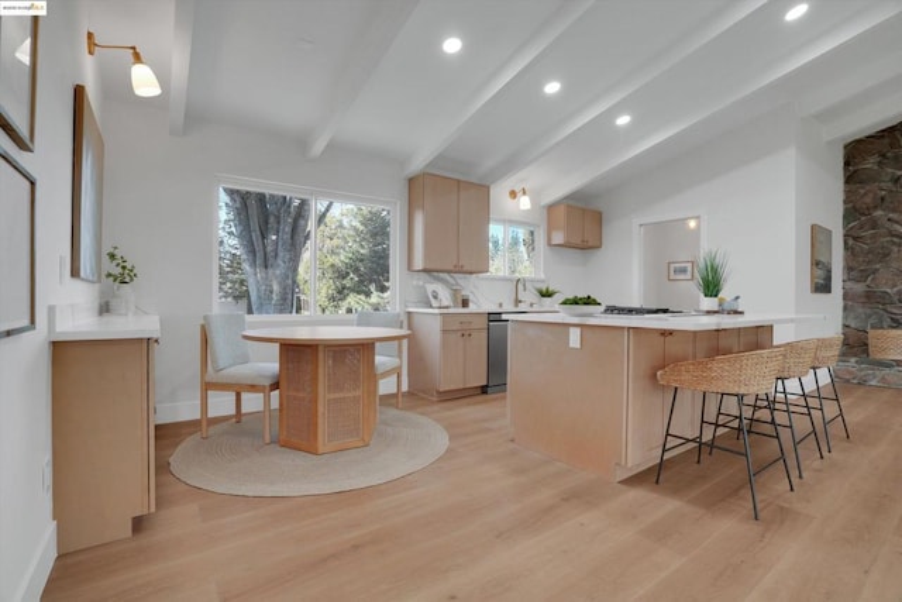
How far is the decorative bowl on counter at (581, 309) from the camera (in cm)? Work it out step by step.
Edges: (558, 309), (603, 309)
Physical size ≈ 26.9 cm
Size in the image = 603 - 558 = 45 px
Focal length ≈ 450 px
Distance from the camera = focal length × physical size / size in the image = 450 × 26.9 / 45 = 269.0 cm
